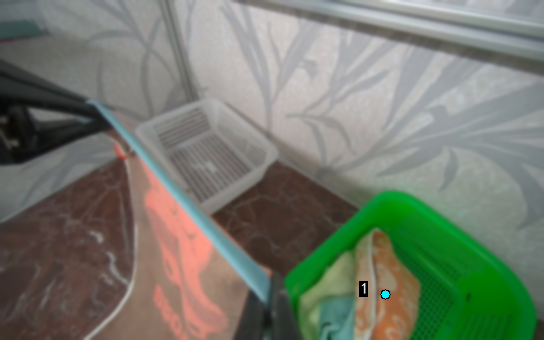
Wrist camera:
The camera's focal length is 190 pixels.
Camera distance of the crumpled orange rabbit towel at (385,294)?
Its depth is about 11.9 inches.

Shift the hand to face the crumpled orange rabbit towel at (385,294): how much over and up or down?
The offset is 7.6 inches to the right and 8.3 inches down.

